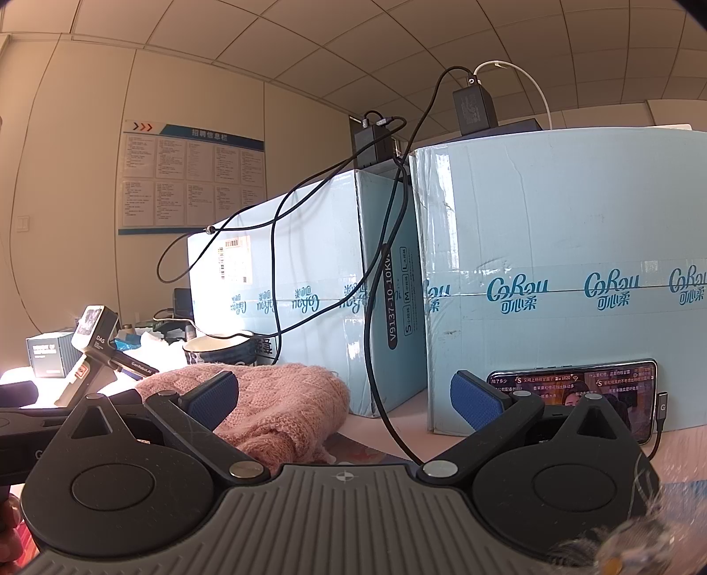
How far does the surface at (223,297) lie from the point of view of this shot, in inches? Approximately 21.8 inches.
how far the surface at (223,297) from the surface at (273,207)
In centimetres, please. It's about 21.3 centimetres.
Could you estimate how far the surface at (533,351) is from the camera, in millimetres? I'd say 240 millimetres.
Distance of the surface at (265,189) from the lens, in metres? It's roughly 2.434 metres from the lens.
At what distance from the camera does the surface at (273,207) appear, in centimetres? 42.3 centimetres or so.
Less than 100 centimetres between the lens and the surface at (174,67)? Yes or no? no
